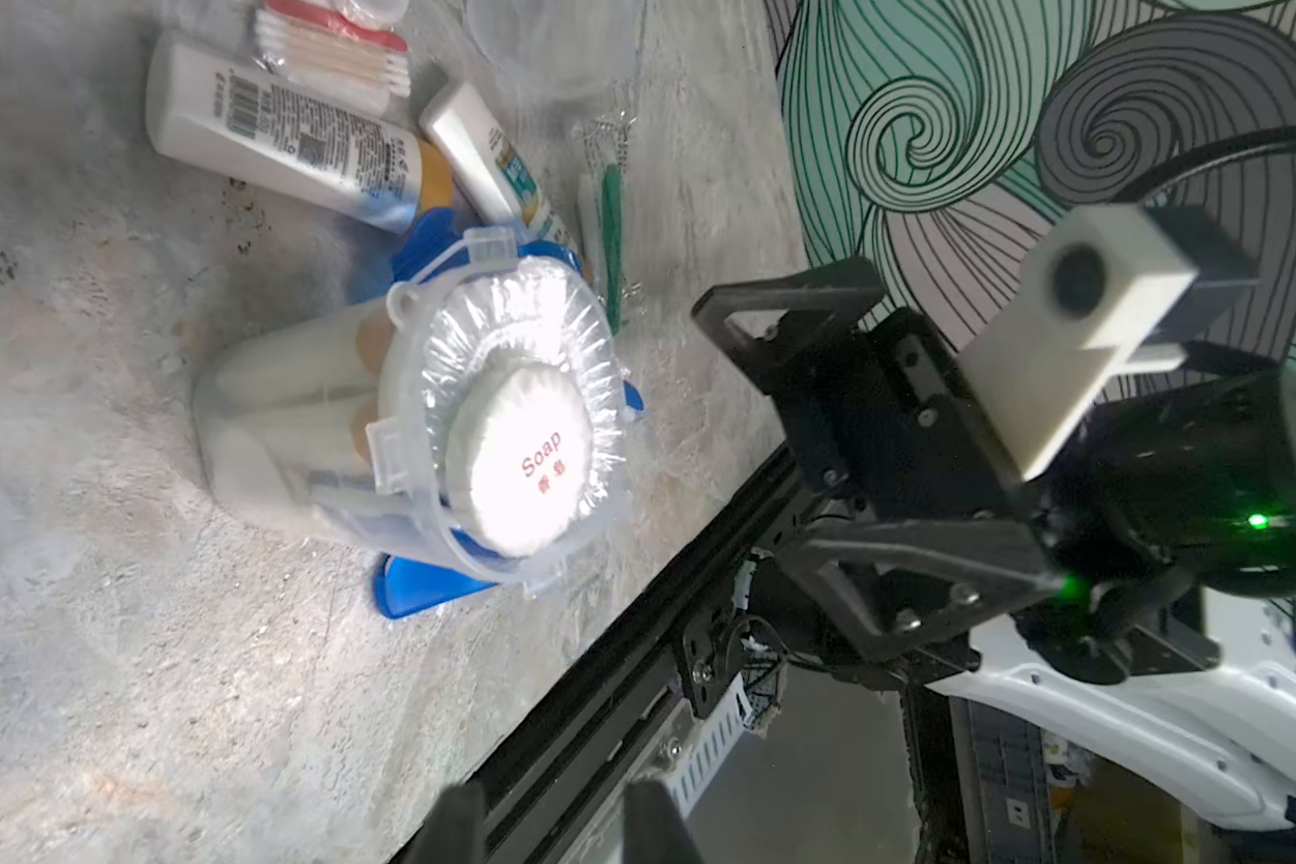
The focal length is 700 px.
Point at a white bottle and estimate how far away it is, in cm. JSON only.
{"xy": [229, 119], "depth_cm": 23.7}
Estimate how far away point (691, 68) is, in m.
0.509
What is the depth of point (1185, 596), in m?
0.292
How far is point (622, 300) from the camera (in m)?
0.429
